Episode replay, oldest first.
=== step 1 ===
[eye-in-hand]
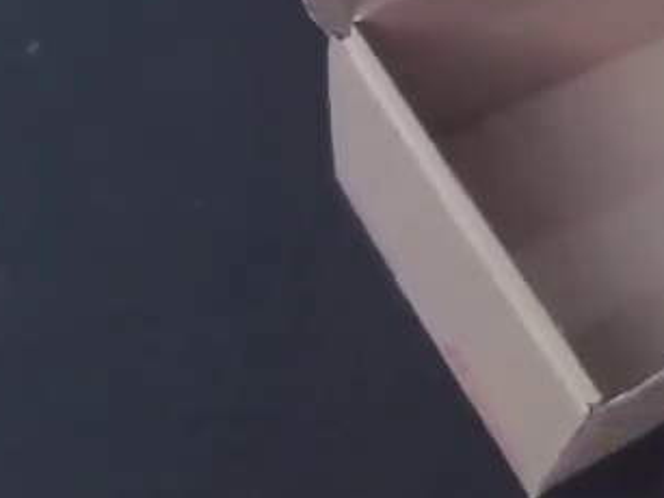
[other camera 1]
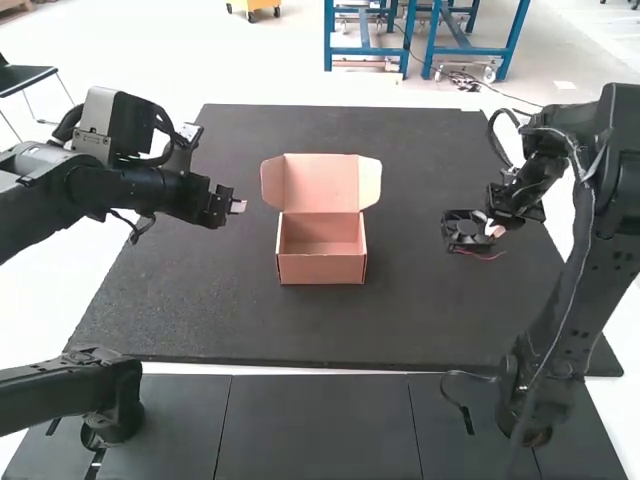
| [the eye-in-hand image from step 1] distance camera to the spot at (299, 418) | 35.8 centimetres |
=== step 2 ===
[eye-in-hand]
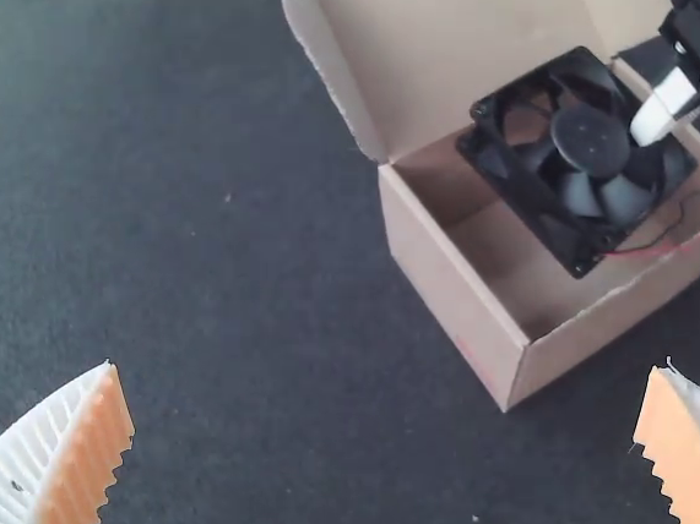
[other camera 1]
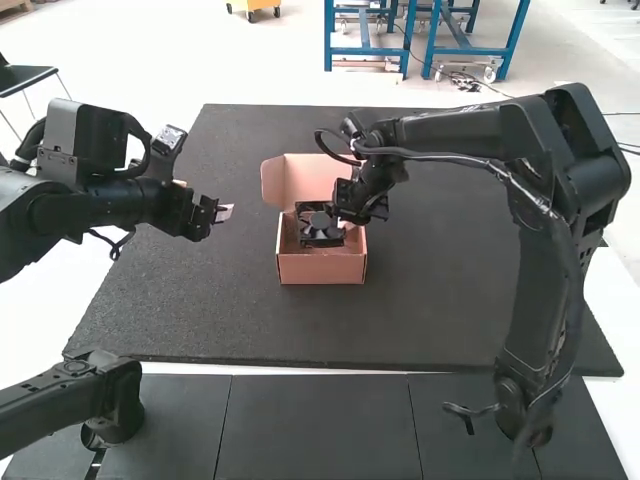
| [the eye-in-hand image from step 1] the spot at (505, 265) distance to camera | 28.2 centimetres |
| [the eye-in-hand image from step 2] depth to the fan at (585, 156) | 30.5 centimetres |
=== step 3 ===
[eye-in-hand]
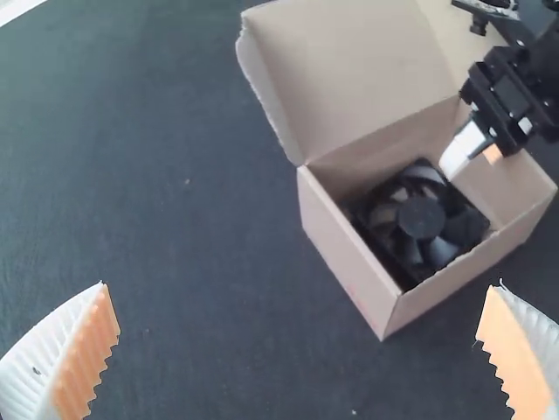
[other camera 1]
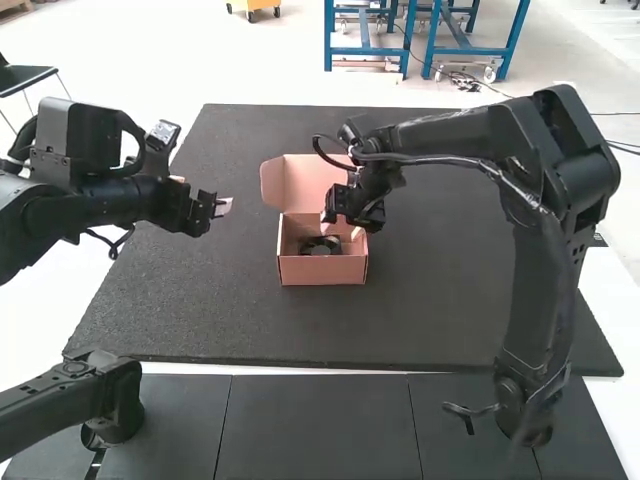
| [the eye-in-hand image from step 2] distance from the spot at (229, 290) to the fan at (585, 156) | 23.1 centimetres |
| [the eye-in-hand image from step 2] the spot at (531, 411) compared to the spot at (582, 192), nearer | the spot at (582, 192) |
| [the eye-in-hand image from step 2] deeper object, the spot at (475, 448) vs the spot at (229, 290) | the spot at (229, 290) |
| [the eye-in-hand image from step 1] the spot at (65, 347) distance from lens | 36.7 centimetres |
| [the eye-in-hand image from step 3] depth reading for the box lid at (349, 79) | 36.1 centimetres |
